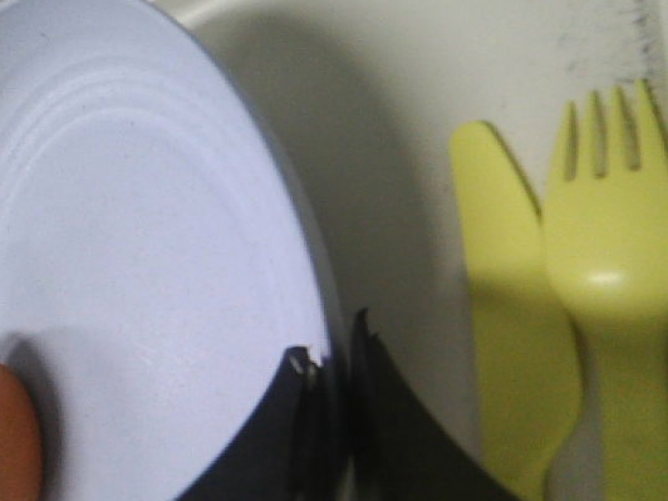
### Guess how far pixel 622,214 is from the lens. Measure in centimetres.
12.0 centimetres

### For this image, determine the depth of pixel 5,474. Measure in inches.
7.7 inches

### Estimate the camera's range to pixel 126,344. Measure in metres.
0.186 metres

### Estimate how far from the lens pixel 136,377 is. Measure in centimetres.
18.3 centimetres

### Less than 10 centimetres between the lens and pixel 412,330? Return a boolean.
false

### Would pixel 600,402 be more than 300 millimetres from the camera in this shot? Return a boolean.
false

